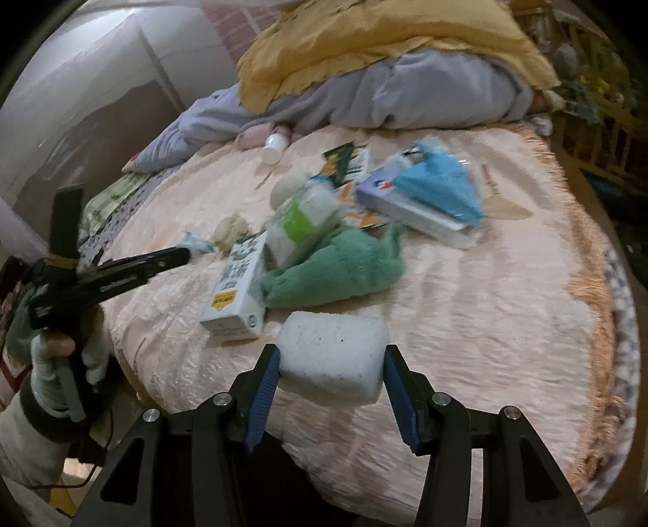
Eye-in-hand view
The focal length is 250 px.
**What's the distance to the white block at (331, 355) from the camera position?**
about 10.8 cm

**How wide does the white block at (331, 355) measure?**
about 4.7 cm

